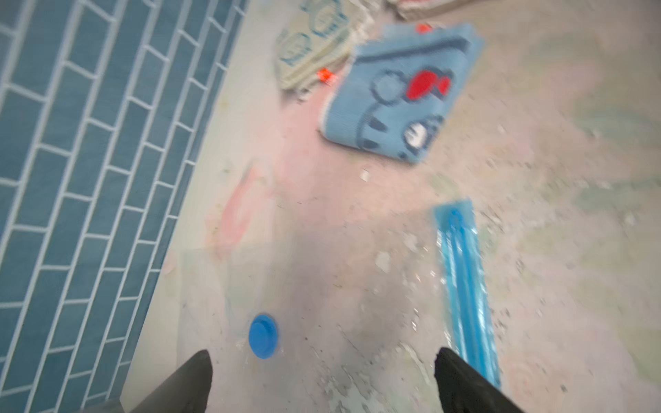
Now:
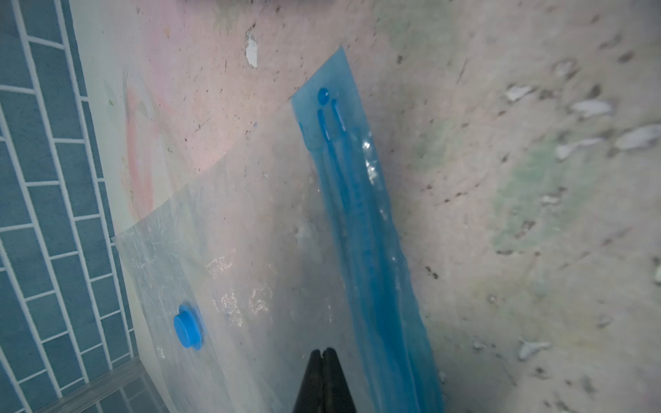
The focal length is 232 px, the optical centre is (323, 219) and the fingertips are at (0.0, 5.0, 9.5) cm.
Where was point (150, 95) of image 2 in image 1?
[275, 175]
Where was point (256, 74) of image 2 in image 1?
[366, 184]
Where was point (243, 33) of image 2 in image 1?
[361, 167]
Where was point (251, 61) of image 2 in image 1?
[363, 178]
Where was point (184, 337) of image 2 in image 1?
[257, 343]
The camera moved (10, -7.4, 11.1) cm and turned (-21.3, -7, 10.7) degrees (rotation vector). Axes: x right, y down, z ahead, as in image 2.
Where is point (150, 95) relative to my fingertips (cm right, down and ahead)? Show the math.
In image 1: (275, 175)
Lens distortion: small
With the camera's turn undone = (275, 175) rotated by (21.3, 7, -10.7) degrees = (282, 86)
Shift in x = 282 - 150 = 132 px
Pixels from centre = 282 - 323 = -41 px
Depth = (focal length × move right - pixels from centre × move ahead) / shift = (232 × 10 - (-41) × 11.1) / 132 = (2320 - (-455.1)) / 132 = 2775.1 / 132 = 21.0 cm
Right of the camera ≈ -15.6 cm
Down from the camera ≈ -10.6 cm
Offset = (right, down, depth) - fingertips = (-15.6, -10.6, 21.0) - (0.0, 5.0, 9.5) = (-15.6, -15.6, 11.5) cm
Would the fingertips close on that exact spot? no
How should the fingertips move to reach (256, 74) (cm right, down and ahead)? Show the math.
In image 1: (366, 184)
Lens distortion: small
With the camera's turn undone = (366, 184) rotated by (21.3, 7, -10.7) degrees = (387, 71)
Shift in x = 387 - 256 = 131 px
Pixels from centre = 387 - 323 = 64 px
Depth = (focal length × move right - pixels from centre × move ahead) / shift = (232 × 10 - 64 × 11.1) / 131 = (2320 - 710.4) / 131 = 1609.6 / 131 = 12.3 cm
Right of the camera ≈ -3.6 cm
Down from the camera ≈ -7.3 cm
Offset = (right, down, depth) - fingertips = (-3.6, -7.3, 12.3) - (0.0, 5.0, 9.5) = (-3.6, -12.3, 2.8) cm
Would the fingertips close on that exact spot? no
